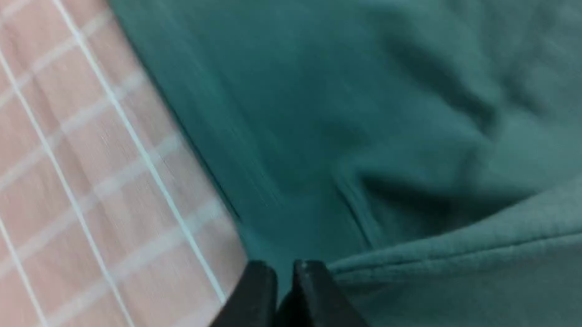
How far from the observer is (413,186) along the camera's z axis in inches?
10.21

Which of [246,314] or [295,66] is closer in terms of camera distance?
[246,314]

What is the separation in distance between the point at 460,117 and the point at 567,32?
5.8 cm

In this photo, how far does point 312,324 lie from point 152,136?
8.97 inches

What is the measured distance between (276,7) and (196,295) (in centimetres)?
15.2

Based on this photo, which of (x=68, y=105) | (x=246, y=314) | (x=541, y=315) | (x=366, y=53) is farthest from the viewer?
(x=68, y=105)

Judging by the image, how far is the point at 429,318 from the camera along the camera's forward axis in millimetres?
249

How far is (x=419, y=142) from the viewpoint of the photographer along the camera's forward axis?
0.861 feet

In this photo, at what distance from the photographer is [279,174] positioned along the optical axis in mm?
277

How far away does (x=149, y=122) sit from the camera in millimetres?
300

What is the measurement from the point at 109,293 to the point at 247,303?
22.4 cm

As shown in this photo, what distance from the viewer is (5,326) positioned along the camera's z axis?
30.8cm

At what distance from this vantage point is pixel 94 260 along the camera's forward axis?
0.982 feet

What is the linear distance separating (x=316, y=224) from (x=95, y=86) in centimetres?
14.7

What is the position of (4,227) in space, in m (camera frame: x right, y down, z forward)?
(-0.163, 0.037, 0.316)

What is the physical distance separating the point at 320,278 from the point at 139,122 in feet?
0.721

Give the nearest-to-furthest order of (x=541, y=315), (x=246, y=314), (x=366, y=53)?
(x=246, y=314)
(x=541, y=315)
(x=366, y=53)

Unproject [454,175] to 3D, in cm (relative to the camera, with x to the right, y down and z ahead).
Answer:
(7.3, 0.5, 25.5)

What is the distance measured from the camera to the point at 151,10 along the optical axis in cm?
30.5

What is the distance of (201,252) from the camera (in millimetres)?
285

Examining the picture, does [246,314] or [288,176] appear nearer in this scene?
[246,314]

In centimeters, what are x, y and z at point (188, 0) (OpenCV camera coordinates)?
(-5.5, -8.7, 29.9)

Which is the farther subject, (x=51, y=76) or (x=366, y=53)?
(x=51, y=76)
